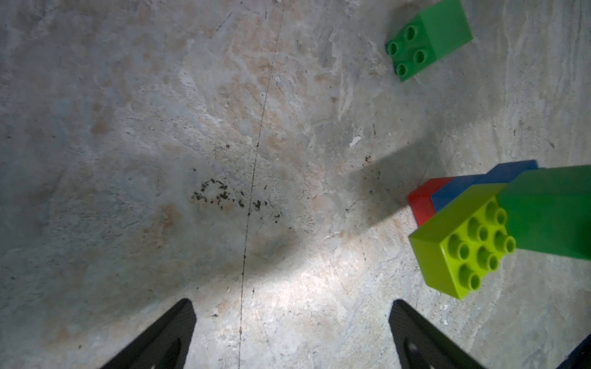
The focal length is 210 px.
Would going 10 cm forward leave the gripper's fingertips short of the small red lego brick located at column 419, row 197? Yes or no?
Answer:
No.
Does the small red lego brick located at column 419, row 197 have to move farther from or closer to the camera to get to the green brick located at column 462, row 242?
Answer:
Closer.
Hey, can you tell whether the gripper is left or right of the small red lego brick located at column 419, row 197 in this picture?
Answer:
Left.
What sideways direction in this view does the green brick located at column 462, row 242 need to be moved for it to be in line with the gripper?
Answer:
Left.
